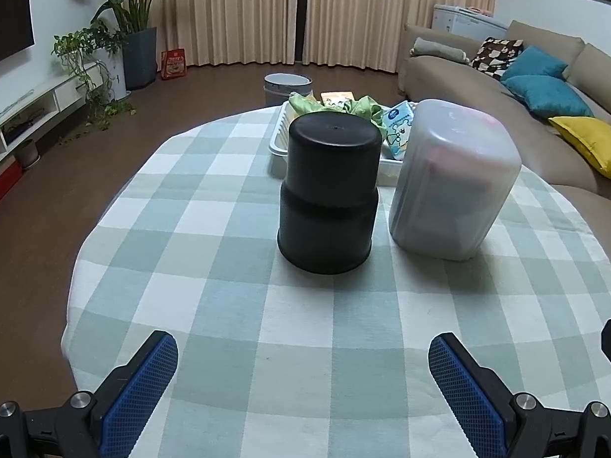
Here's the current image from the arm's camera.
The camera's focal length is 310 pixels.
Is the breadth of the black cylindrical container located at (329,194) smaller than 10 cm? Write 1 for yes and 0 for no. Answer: 1
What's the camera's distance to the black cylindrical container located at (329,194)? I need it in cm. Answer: 21.3 cm
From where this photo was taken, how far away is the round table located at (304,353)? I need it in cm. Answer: 20.7 cm
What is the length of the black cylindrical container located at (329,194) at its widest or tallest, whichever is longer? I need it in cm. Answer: 13.3 cm
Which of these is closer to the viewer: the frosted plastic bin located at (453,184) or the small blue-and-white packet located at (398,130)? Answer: The frosted plastic bin
